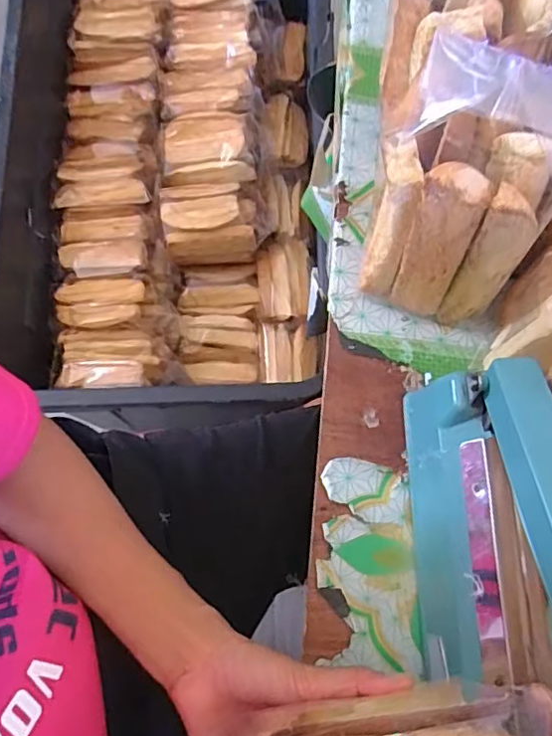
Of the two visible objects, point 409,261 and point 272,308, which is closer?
point 409,261

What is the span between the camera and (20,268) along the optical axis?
36.91 inches

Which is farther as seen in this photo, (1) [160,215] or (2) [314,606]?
(1) [160,215]

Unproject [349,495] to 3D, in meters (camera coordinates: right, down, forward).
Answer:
(0.057, 0.099, 0.419)

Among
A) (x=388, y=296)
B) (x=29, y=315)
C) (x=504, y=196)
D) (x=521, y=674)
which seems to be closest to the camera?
(x=521, y=674)

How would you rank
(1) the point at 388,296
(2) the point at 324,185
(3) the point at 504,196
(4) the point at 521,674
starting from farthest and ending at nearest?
(2) the point at 324,185, (1) the point at 388,296, (3) the point at 504,196, (4) the point at 521,674

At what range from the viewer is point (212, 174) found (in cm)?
100.4

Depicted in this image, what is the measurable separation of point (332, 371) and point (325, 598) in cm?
17.8

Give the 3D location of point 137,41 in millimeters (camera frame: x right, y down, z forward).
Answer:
(-235, -561, 1097)

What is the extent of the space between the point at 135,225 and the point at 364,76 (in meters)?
0.527

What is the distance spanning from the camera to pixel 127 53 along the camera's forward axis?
1085mm

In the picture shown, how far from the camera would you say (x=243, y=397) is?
710mm

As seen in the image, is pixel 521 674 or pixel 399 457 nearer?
pixel 521 674

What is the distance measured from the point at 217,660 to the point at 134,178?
2.789 ft

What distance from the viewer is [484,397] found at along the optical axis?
345 mm

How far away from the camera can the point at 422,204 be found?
36.1cm

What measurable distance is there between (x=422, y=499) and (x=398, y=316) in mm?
154

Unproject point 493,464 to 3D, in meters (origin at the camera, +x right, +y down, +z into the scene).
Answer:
(0.141, 0.063, 0.345)

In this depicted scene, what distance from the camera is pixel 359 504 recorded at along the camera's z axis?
16.38 inches

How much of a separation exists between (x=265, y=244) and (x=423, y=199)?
715 millimetres

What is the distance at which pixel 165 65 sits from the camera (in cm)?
111.0

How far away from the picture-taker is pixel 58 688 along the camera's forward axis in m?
0.302

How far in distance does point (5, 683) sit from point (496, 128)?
42.4cm
